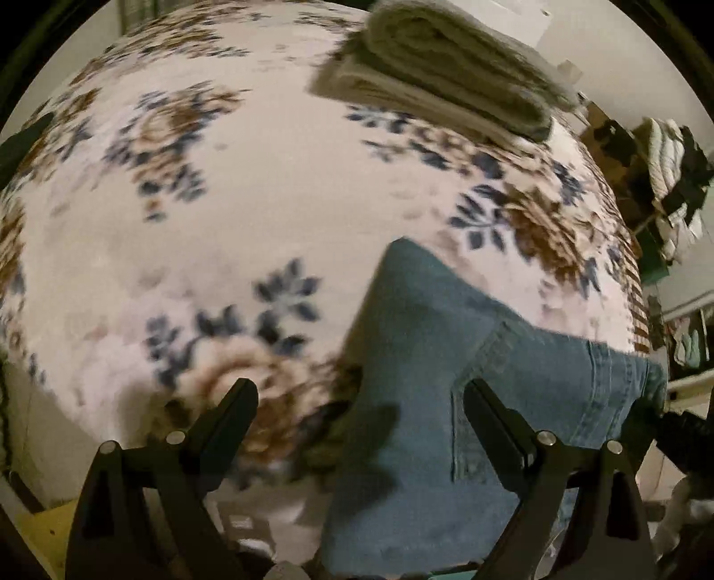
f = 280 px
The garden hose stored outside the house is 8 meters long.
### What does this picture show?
A blue denim garment and a stack of folded, fuzzy grayish cloth lie on a flower-patterned fabric surface, with black gripper parts in the foreground and a cluttered area at the right.

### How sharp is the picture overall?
It is somewhat soft and blurry, with little fine detail in the background.

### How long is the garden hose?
8 meters

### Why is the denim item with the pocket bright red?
The denim item is blue, not bright red.

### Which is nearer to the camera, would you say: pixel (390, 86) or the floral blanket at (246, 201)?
the floral blanket at (246, 201)

